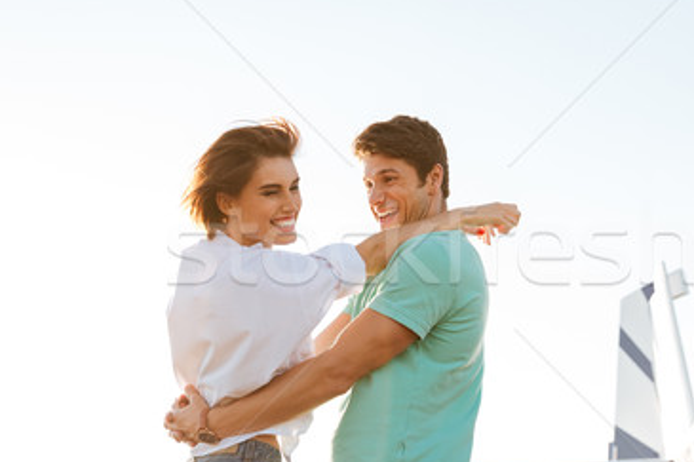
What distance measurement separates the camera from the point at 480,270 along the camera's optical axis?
216 cm

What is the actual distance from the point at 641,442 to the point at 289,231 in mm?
10711

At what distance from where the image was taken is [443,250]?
208 centimetres

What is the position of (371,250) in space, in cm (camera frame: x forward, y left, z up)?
(220, -6, -4)

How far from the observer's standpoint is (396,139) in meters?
2.28

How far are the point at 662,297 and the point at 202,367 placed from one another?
954 centimetres

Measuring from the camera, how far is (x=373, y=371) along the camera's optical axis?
2.08 meters

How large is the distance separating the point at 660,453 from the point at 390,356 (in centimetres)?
1036

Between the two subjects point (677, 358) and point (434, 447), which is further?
point (677, 358)

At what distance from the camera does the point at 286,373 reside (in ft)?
6.62

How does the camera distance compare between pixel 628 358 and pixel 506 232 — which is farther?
pixel 628 358

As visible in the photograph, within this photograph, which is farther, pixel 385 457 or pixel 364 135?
pixel 364 135

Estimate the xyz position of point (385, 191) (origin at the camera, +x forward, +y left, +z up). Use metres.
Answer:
(2.29, -0.09, 0.09)

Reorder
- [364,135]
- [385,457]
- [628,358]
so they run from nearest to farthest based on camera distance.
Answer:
[385,457], [364,135], [628,358]

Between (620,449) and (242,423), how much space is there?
10965 millimetres

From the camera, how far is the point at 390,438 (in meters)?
2.00

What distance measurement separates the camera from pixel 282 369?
204 centimetres

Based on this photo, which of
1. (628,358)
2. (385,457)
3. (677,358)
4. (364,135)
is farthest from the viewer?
(628,358)

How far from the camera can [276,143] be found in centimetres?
212

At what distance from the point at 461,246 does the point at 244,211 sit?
469 millimetres

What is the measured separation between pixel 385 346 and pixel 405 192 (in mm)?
423

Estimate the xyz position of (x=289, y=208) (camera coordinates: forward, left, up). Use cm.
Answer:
(213, 12, 5)

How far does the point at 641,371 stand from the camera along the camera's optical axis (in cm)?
1236
